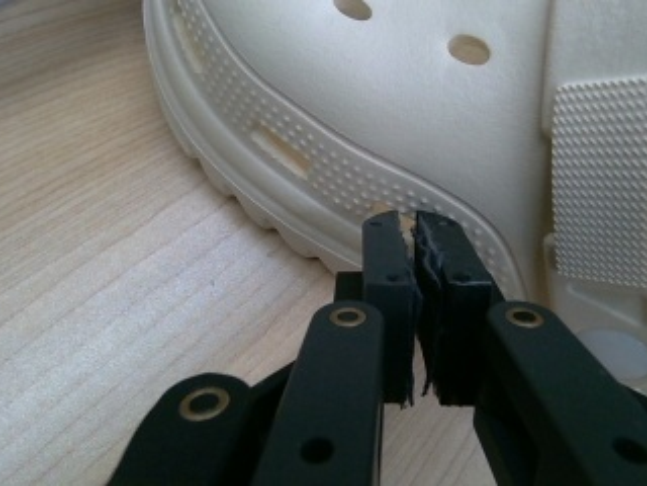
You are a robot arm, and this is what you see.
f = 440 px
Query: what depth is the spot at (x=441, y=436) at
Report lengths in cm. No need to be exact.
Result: Roughly 13 centimetres.
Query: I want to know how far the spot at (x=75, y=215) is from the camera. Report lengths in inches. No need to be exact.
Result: The spot at (x=75, y=215) sits about 5 inches away.
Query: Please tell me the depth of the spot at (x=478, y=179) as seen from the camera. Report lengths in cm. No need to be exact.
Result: Roughly 9 centimetres.
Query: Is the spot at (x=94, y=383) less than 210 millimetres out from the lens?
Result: Yes
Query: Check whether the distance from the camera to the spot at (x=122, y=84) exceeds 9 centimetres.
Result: Yes
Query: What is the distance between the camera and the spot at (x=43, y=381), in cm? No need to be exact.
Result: Estimated at 12 centimetres.
